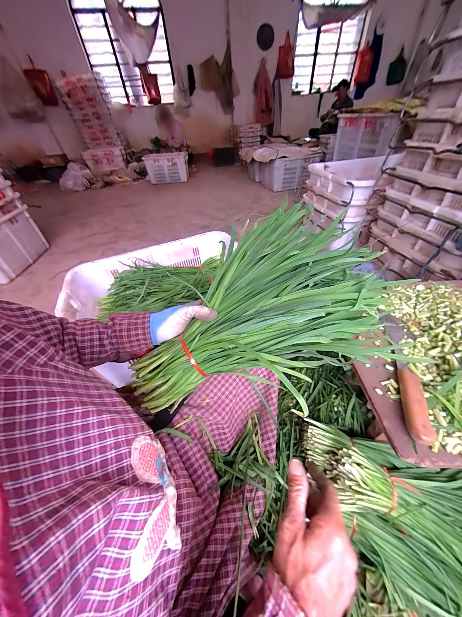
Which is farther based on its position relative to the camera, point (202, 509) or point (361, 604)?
point (361, 604)

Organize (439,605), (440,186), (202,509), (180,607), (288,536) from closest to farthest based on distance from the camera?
(288,536) < (180,607) < (202,509) < (439,605) < (440,186)

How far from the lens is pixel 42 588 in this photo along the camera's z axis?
109 millimetres

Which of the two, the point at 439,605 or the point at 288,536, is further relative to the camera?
the point at 439,605

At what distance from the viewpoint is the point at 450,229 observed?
62.3 centimetres

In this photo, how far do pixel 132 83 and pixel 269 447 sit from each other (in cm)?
290.3

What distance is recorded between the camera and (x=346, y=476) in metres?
0.445

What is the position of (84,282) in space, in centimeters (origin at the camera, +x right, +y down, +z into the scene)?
(-55.6, -9.8, 76.5)

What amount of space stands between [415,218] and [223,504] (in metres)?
1.035

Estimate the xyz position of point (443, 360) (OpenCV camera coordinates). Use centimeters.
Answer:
(39.4, 9.6, 37.5)

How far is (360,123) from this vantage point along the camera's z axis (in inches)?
63.17

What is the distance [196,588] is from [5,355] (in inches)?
13.60

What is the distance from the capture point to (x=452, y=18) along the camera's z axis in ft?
1.948

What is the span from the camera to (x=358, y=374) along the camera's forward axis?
0.397 meters

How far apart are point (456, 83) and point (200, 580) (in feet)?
4.107

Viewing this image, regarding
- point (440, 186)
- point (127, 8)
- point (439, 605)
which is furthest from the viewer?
point (127, 8)

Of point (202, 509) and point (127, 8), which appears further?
point (127, 8)

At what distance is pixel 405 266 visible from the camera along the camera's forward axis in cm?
79.1

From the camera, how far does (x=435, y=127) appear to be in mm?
645

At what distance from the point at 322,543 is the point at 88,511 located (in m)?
0.203

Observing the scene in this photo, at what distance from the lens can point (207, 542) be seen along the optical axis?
11.34 inches

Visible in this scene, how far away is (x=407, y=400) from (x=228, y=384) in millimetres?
323

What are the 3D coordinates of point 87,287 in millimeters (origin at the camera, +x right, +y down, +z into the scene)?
(-550, -81, 775)
